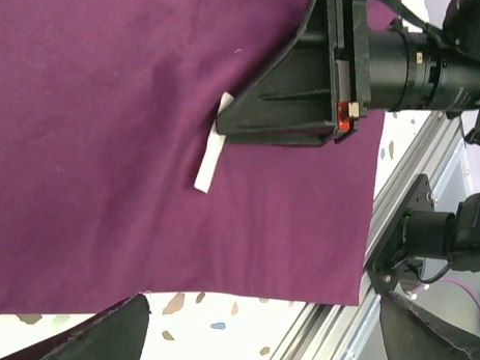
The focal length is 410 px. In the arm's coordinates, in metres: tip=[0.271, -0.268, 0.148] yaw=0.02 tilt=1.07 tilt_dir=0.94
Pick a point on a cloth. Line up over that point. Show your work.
Cloth: pixel (87, 86)
Spot straight below the gripper: (98, 260)
Error right in the picture ~ -0.005 m
Error up in the picture ~ 0.099 m
Picture right, in the arm's axes = (cos(yaw), sin(yaw)) = (cos(0.02), sin(0.02)) = (1.000, 0.020)
Picture up, in the arm's axes = (-sin(yaw), cos(yaw)) = (-0.020, 1.000)
Move = error right * picture right + error up * picture up = -0.005 * (1.000, 0.020) + 0.099 * (-0.020, 1.000) = (-0.007, 0.099) m
Target = tip + move = (0.271, -0.268) + (-0.007, 0.099) = (0.264, -0.169) m
Length of the move = sqrt((-0.007)**2 + 0.099**2) = 0.099 m
Lined up to begin with (within 0.02 m)? 0.099 >= 0.02, so no
